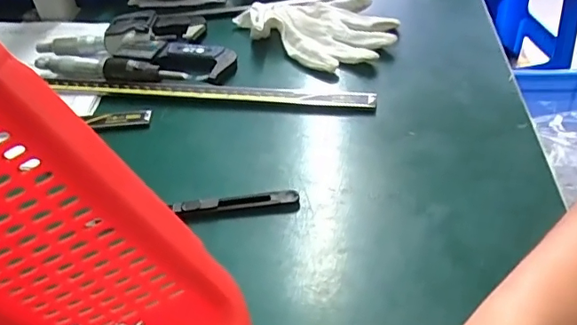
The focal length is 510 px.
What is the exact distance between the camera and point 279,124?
1.307 ft

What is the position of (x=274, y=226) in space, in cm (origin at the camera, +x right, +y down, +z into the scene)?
(-0.9, 4.2, 33.4)

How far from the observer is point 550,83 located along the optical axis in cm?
77.3

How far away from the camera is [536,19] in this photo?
1.352 metres

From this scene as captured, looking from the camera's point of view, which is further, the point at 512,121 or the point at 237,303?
the point at 512,121

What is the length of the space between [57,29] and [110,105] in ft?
0.505

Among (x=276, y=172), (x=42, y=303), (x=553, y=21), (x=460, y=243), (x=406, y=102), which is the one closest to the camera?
(x=42, y=303)

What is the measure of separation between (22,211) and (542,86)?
76.1 cm

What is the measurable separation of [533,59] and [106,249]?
64.67 inches

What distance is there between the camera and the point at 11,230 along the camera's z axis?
0.221 meters

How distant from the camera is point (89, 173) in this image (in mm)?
205

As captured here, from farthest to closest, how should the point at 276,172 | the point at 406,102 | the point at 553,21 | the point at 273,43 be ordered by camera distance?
the point at 553,21, the point at 273,43, the point at 406,102, the point at 276,172

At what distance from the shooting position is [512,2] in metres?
1.255

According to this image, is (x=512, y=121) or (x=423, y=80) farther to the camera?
(x=423, y=80)

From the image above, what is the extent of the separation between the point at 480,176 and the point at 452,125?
2.15 inches

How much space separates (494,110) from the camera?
0.395 metres

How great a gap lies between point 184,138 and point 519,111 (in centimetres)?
25.9

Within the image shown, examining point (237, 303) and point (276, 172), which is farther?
point (276, 172)

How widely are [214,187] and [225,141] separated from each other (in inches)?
1.53

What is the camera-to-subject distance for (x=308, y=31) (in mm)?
477

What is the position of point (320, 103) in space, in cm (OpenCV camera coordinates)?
(2.5, -4.7, 41.4)

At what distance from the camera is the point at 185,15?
0.518 meters

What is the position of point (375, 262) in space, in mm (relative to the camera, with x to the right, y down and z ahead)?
(53, 60, 311)
